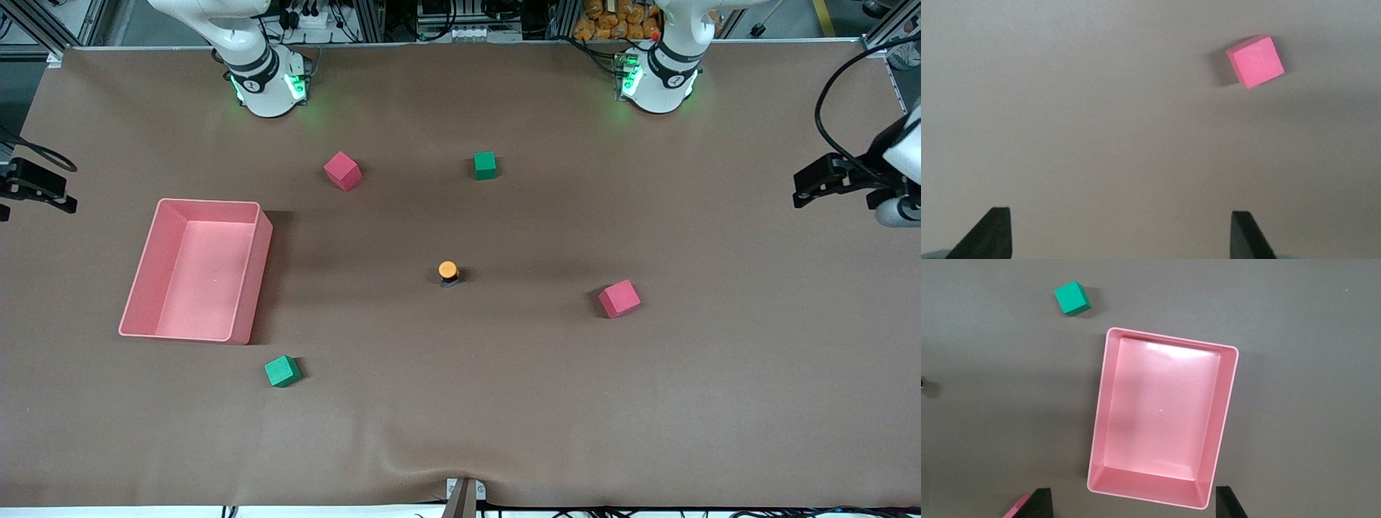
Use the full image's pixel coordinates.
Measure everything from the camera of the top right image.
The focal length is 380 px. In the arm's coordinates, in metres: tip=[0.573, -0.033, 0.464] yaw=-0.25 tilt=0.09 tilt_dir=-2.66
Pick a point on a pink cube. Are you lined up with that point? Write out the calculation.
Pink cube: at (1256, 60)
Spot straight below the gripper: (1158, 85)
Offset right in the picture ≈ 0.147 m
Offset up in the picture ≈ 0.044 m
Picture right, in the arm's axes = (cos(yaw), sin(yaw)) = (cos(-0.25), sin(-0.25)) = (0.969, -0.247)
Picture up, in the arm's axes = (-sin(yaw), cos(yaw)) = (0.247, 0.969)
Move = offset right × picture right + offset up × picture up = 0.147 × (0.969, -0.247) + 0.044 × (0.247, 0.969) = (0.153, 0.006) m
Goal = tip + move = (0.573, -0.033) + (0.153, 0.006) = (0.726, -0.027) m
Distance to move = √(0.153² + 0.006²) = 0.153 m
Lined up (within 0.02 m)? 0.153 ≥ 0.02, so no
